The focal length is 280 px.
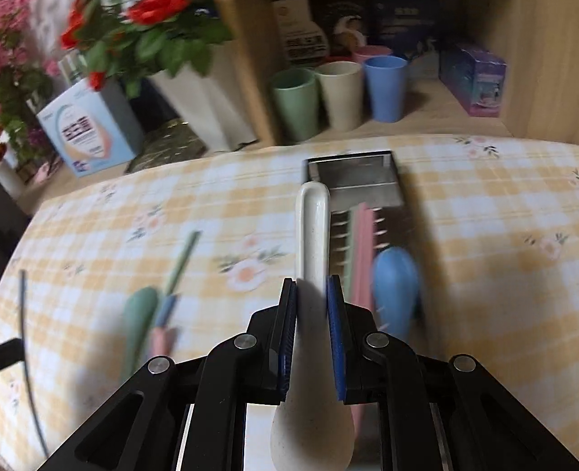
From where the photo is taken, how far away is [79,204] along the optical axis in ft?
1.508

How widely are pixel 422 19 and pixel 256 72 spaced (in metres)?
0.401

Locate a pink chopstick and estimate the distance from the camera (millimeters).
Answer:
(363, 246), 249 millimeters

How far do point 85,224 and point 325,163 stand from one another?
0.425m

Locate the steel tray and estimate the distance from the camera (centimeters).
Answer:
(360, 178), 30.1 centimeters

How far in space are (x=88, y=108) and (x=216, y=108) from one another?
1.171 feet

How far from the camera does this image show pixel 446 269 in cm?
22.0

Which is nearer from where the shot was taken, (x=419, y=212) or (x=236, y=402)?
(x=236, y=402)

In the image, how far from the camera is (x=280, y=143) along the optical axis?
414 millimetres

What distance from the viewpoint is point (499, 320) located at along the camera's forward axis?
0.177 m

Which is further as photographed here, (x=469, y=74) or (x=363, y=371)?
(x=469, y=74)

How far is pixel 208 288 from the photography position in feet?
0.877

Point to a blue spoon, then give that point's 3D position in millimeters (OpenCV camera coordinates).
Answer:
[397,283], at (82, 37, 202)

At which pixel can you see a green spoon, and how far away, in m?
(138, 314), 0.245 m

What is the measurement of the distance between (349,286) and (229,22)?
0.314 meters

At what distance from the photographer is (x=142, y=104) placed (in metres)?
0.571

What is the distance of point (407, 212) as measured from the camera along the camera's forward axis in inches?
8.83

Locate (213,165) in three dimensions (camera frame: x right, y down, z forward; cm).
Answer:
(-11.7, -10.4, 40.5)

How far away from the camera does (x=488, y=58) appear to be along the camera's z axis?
310 mm

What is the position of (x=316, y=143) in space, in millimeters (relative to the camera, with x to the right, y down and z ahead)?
(37, -131, 383)

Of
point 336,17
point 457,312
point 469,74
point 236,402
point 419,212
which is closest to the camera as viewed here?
point 236,402

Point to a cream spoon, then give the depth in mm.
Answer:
(313, 233), 131 mm
